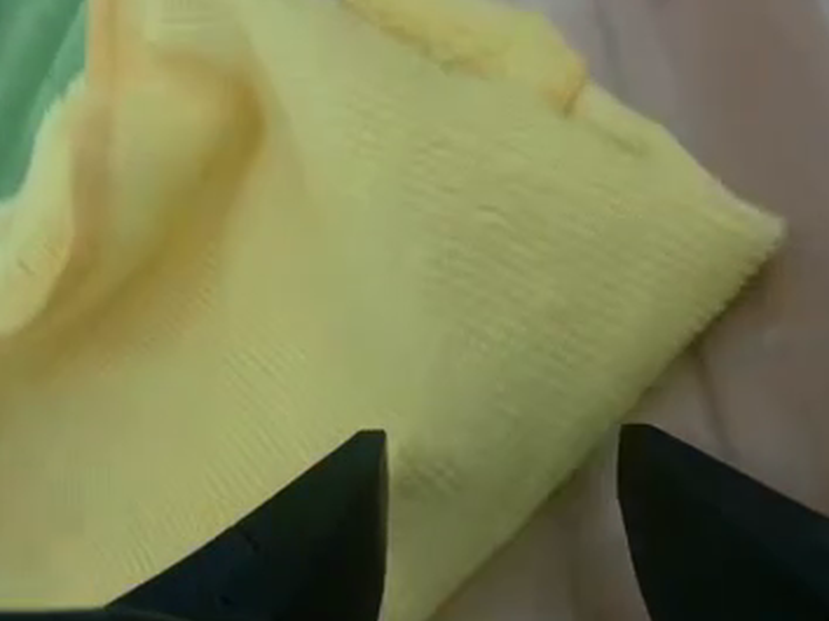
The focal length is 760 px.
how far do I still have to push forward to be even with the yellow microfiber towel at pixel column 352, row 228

0.023 m

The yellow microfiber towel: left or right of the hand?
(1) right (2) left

(2) left

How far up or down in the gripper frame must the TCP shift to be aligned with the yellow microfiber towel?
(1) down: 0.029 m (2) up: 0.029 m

(2) up: 0.029 m

